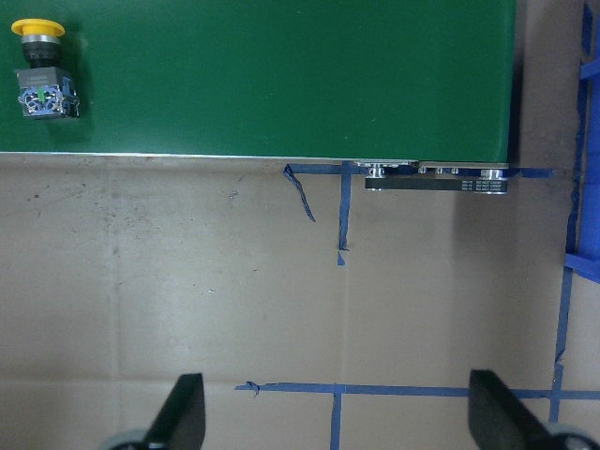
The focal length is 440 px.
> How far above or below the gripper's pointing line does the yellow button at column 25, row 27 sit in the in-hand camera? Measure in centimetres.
up by 20.0 centimetres
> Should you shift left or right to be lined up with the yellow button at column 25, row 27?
left
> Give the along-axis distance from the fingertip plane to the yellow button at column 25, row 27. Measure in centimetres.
about 22.5 centimetres
